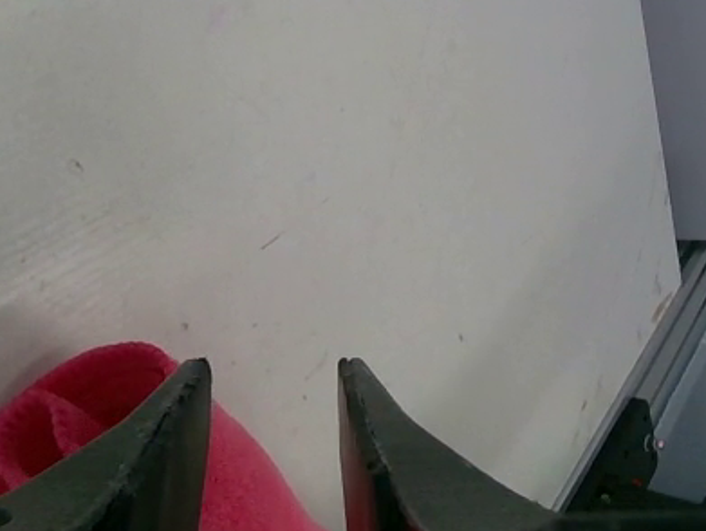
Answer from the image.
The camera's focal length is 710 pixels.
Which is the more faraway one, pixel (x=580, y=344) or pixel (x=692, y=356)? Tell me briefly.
It's pixel (x=692, y=356).
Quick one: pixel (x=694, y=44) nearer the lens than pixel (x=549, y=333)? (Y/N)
N
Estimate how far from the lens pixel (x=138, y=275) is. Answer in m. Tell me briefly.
0.225 m from the camera.
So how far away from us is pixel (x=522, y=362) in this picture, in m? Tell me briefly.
0.422 m or so.
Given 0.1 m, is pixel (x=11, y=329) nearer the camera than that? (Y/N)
N
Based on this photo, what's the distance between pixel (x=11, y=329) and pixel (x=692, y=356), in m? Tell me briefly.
~0.598 m
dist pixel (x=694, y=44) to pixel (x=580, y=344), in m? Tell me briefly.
Somewhere around 0.263 m.
